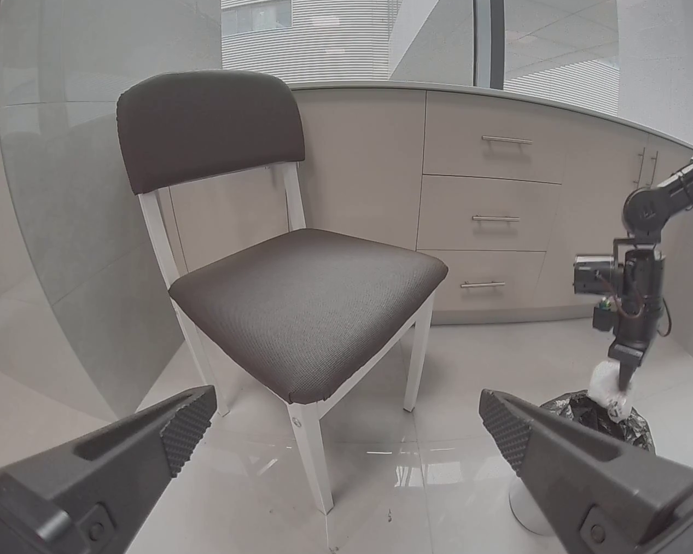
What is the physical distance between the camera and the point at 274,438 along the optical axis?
0.647 metres

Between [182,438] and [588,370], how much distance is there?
45.27 inches

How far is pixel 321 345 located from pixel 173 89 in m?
0.465

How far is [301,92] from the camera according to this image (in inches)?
24.66

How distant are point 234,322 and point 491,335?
934mm

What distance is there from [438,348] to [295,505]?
644mm

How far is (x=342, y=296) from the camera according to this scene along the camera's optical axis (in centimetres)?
39.7

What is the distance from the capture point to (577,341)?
35.25 inches

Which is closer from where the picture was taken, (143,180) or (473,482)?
(143,180)

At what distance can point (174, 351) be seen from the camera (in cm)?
87.7

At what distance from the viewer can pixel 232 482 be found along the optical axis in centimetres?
53.1

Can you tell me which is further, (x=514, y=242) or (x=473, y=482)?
(x=514, y=242)

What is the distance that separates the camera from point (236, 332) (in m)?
0.333

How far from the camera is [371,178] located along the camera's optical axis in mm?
733

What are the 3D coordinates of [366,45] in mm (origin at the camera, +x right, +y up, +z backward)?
(88, 937, -927)

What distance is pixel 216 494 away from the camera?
0.500 m

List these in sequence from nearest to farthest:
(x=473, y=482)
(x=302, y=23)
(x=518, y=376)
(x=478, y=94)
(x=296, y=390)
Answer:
(x=296, y=390) < (x=473, y=482) < (x=478, y=94) < (x=518, y=376) < (x=302, y=23)

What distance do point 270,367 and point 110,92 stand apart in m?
0.762

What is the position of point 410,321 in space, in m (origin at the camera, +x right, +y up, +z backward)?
(0.110, -0.077, -0.480)

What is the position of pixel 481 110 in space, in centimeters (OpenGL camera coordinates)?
(35.7, 43.0, -62.4)

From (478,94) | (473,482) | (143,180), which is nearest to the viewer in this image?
(143,180)

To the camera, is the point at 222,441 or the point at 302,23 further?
the point at 302,23

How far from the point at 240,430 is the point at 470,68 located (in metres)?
1.501
